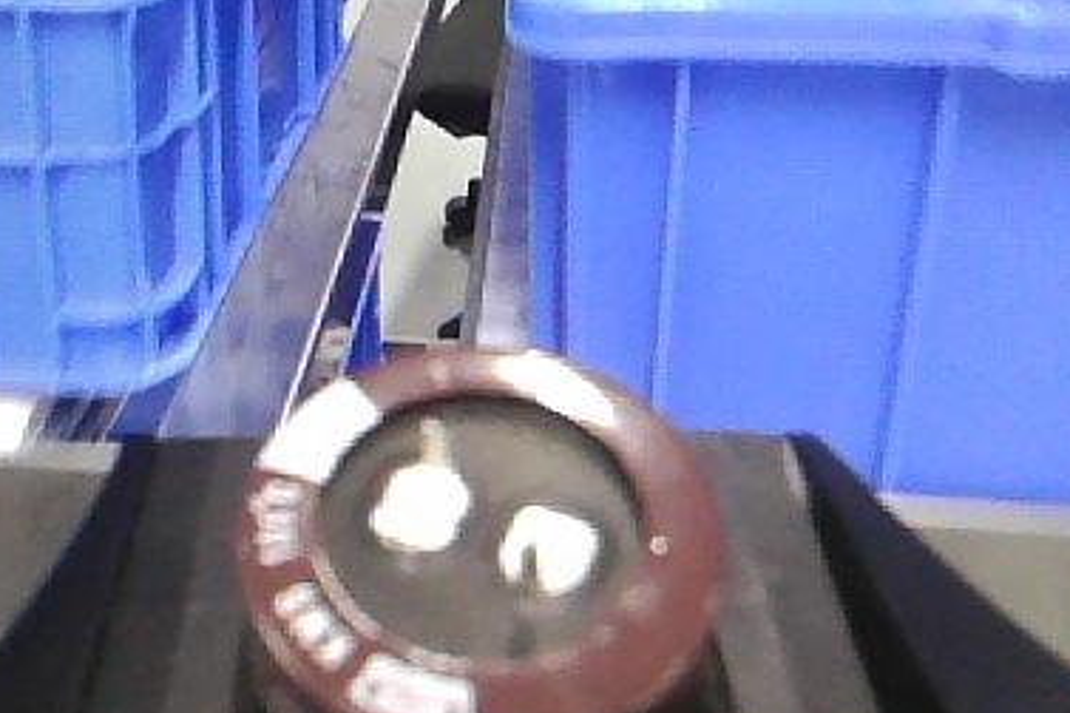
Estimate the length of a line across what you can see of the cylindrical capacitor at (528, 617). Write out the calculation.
Real size ~ 2.7 cm
Edges: (251, 617), (713, 617)
Apparent size = 713 - 251 = 462 px
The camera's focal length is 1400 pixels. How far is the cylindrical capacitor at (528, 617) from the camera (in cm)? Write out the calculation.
Distance = focal length * real size / apparent size = 1400 * 2.7 / 462 = 8.2 cm
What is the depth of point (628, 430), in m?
0.092
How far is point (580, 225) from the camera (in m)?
0.366
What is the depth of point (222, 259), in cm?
51.3
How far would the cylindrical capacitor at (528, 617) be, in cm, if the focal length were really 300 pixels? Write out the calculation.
Distance = focal length * real size / apparent size = 300 * 2.7 / 462 = 1.8 cm
